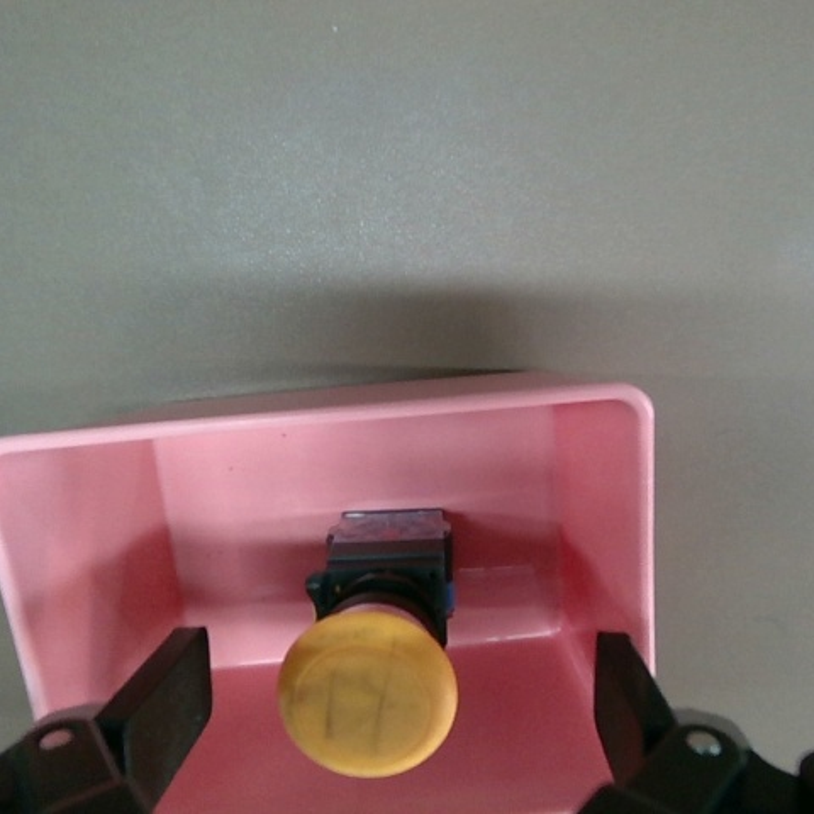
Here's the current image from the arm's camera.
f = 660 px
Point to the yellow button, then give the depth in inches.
(x=367, y=696), 5.4in
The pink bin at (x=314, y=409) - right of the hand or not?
No.
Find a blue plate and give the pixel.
Can't see any blue plate.
